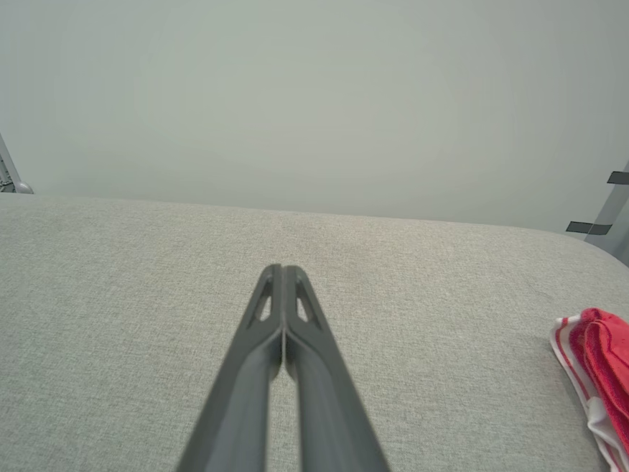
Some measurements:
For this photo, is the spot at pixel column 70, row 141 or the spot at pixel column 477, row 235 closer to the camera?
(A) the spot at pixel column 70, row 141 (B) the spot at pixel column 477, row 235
B
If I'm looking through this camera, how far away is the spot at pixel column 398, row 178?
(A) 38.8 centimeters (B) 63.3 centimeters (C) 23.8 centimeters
B
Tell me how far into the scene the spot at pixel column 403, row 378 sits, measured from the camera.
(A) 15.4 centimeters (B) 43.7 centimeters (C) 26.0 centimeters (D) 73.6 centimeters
C
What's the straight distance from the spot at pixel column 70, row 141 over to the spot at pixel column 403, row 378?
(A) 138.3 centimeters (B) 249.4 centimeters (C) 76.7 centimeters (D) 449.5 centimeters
C
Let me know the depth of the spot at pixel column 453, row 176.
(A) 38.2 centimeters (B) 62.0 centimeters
B
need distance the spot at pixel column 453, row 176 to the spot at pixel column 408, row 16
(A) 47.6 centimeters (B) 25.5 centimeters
B
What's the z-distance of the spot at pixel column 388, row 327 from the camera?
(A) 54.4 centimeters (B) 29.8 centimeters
B
